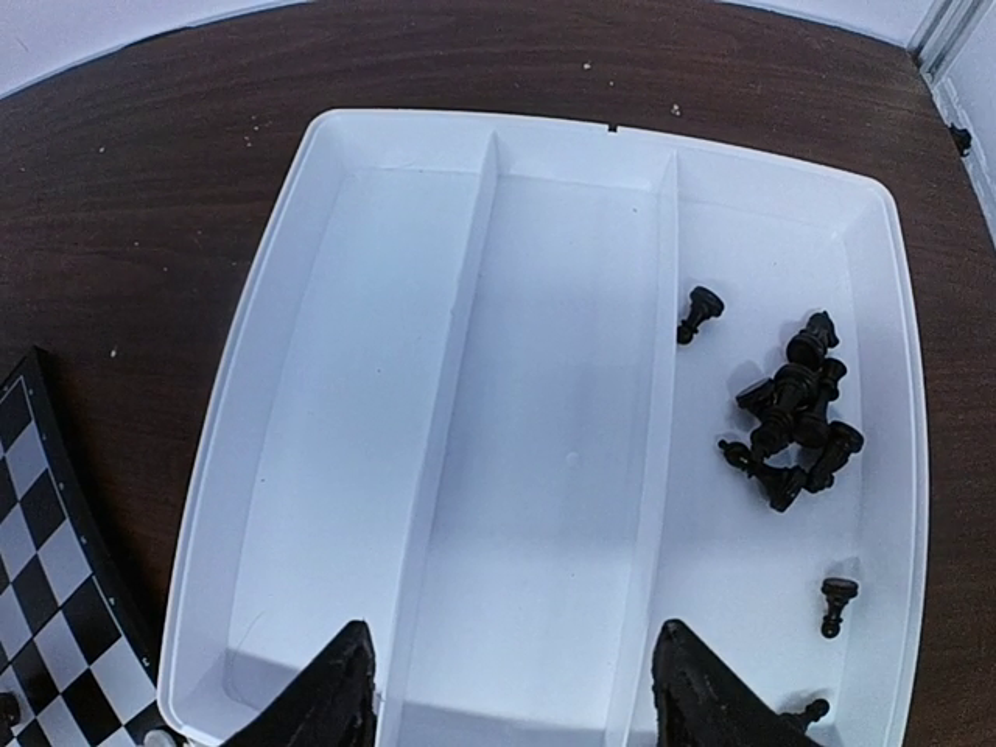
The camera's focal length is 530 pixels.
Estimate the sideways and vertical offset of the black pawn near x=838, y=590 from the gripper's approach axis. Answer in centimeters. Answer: right by 12.9 centimeters / down by 6.0 centimeters
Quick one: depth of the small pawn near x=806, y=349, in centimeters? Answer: ~19.6 centimeters
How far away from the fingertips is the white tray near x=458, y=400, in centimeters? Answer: ~12.6 centimeters
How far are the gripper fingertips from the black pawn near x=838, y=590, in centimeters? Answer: ~15.3 centimeters
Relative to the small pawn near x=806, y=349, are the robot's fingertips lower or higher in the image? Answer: lower
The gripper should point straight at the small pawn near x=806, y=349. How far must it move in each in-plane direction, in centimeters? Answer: right by 12.3 centimeters / up by 1.6 centimeters
